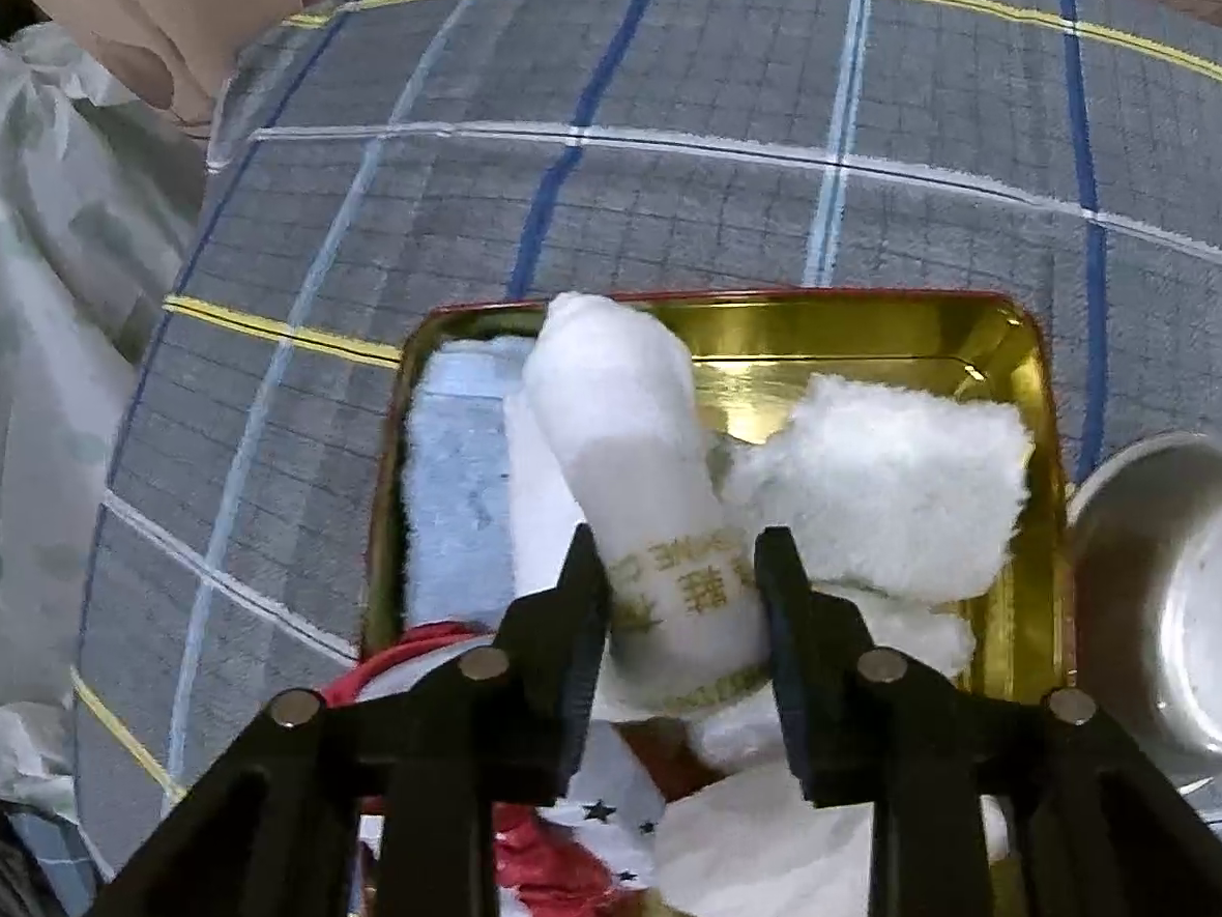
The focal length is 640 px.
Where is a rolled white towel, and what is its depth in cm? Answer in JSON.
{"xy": [636, 477], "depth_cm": 12.7}
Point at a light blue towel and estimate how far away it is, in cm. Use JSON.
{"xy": [465, 477], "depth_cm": 15.8}
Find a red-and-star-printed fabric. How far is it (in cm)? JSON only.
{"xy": [569, 870], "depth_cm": 12.5}
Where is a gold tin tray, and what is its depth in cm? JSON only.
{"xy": [1024, 342], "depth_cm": 14.5}
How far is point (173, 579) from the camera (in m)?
0.204
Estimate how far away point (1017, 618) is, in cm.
13.6
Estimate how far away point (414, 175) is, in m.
0.255
